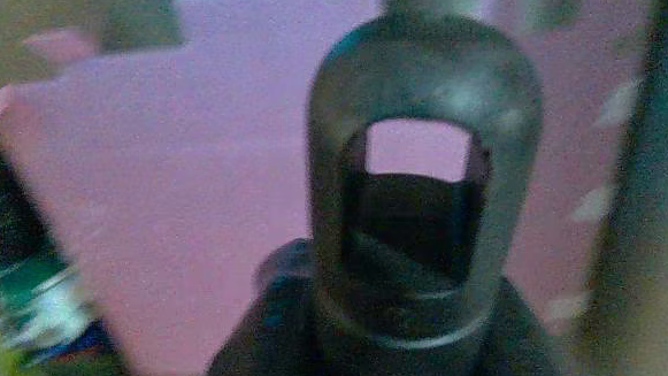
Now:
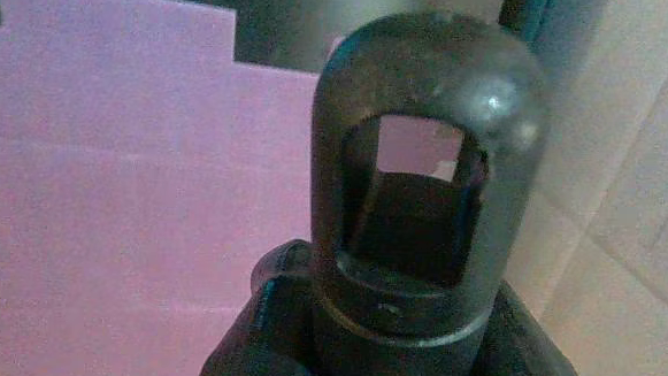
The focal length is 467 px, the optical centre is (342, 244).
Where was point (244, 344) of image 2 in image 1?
on the gripper
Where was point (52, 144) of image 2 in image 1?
[225, 142]
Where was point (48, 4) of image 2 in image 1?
[209, 17]
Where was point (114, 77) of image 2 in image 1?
[268, 70]
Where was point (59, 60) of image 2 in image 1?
[222, 65]
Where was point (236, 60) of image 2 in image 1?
hidden
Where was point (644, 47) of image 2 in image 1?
out of view
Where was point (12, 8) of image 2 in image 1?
[182, 29]
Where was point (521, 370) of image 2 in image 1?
on the gripper
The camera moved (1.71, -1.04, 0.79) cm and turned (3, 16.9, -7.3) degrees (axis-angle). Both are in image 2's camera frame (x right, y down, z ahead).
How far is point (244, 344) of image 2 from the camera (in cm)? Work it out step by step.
Same point in image 1: it moves with the camera, so can't triangulate
Depth ≈ 6.4 cm
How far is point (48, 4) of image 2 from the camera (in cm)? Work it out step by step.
Same point in image 1: (209, 17)
Lens distortion: small
Without the rotation = (209, 17) rotated by (-3, -16.9, 7.3) degrees = (82, -6)
Disparity in x = 82 − 48 = 34 px
Pixels from centre = 82 − 342 = -260 px
Depth = (focal length × move right − pixels from centre × move ahead) / disparity = (467 × 1.71 − (-260) × 0.79) / 34 = (798.57 − (-205.4)) / 34 = 1003.97 / 34 = 29.5 cm
